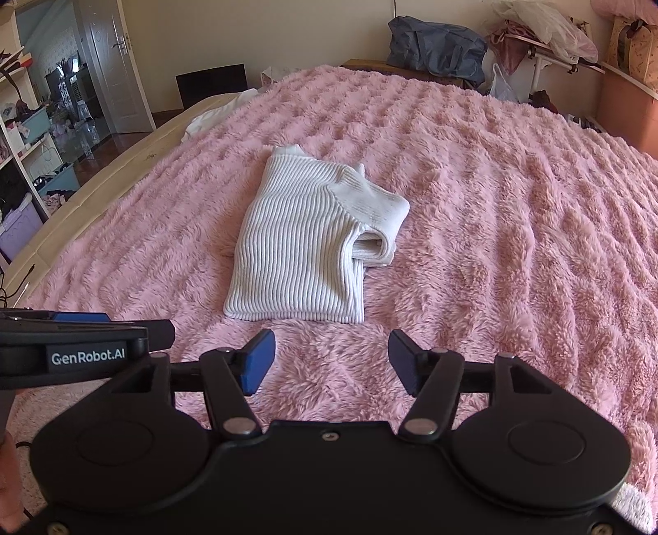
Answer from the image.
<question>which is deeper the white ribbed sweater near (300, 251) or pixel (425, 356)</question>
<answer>The more distant is the white ribbed sweater near (300, 251).</answer>
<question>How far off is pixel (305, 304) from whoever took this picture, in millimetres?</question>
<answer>328 millimetres or so.</answer>
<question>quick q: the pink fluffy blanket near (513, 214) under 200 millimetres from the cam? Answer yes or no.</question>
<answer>No.</answer>
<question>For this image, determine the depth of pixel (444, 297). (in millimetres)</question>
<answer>About 334 millimetres from the camera.</answer>
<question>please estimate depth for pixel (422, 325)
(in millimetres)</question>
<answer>Somewhere near 313 millimetres.</answer>
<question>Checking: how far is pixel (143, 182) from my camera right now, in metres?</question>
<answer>0.575 metres from the camera.</answer>
